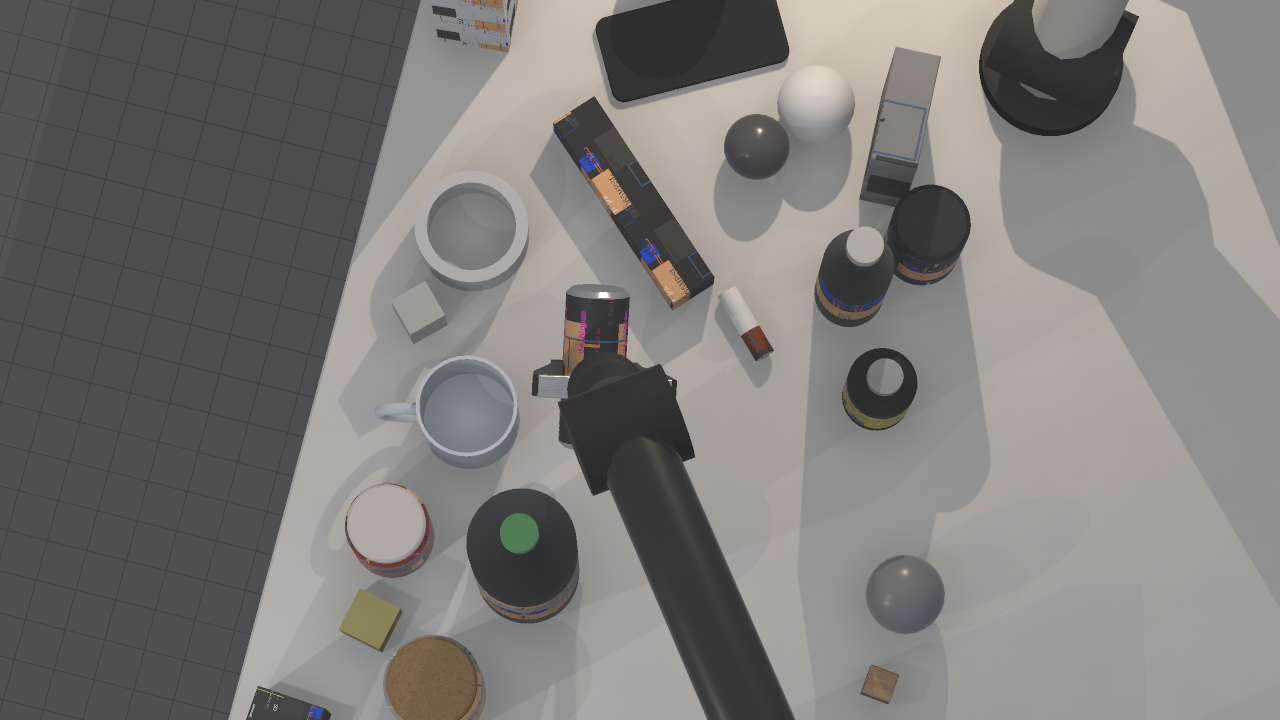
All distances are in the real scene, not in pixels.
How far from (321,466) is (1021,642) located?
0.61 m

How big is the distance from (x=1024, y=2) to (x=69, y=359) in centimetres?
133.5

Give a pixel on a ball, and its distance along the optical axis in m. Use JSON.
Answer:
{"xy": [905, 594], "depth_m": 3.389}

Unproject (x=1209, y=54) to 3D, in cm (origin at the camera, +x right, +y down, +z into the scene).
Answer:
(49.5, -26.6, 352.9)

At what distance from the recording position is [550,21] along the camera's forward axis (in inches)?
138.96

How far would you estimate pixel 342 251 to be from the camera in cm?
431.8

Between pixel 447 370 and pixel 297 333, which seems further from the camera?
pixel 297 333

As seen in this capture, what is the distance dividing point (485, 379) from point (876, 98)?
418 mm

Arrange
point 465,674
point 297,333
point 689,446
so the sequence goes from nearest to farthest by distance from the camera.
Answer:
point 689,446 → point 465,674 → point 297,333

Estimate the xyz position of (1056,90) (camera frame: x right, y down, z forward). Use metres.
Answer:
(0.349, -0.226, 3.405)

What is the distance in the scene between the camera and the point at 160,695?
4.25 meters

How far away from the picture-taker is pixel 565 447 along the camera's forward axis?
3.38 meters

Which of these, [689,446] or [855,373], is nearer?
[689,446]

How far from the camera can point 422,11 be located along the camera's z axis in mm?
3530

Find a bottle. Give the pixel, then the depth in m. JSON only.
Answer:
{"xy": [879, 389], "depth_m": 3.361}

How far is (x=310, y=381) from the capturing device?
14.096 ft

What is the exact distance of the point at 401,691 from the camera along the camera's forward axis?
3308 millimetres

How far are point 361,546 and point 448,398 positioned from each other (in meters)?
0.19

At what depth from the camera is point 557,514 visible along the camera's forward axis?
10.549ft
